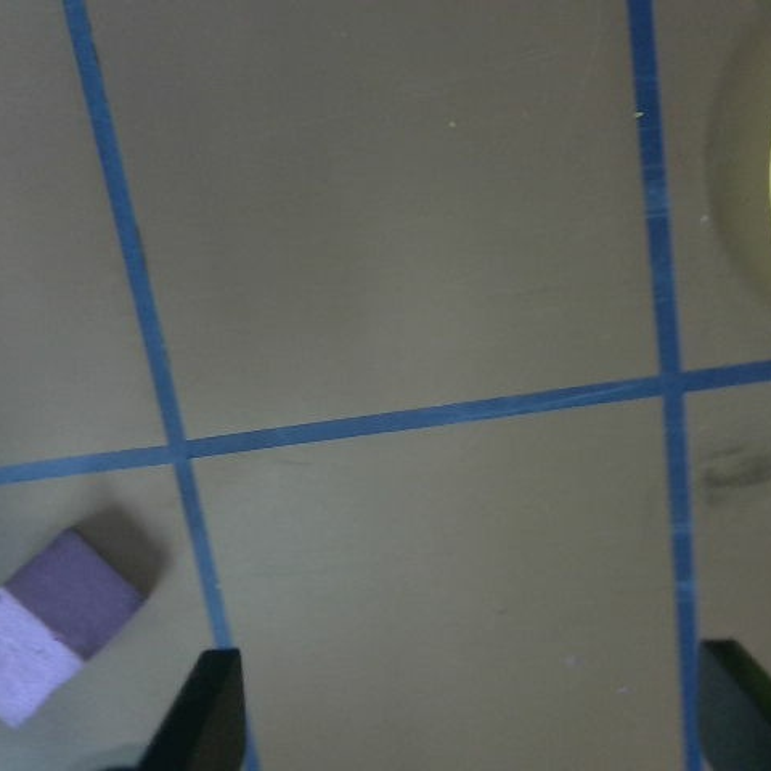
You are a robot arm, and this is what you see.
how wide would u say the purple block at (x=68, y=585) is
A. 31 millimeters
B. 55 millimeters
B
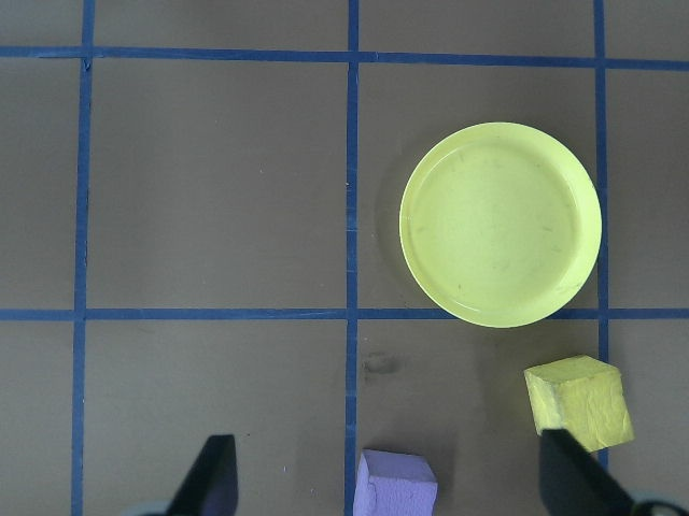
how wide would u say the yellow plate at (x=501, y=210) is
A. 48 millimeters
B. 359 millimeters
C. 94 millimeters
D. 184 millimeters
D
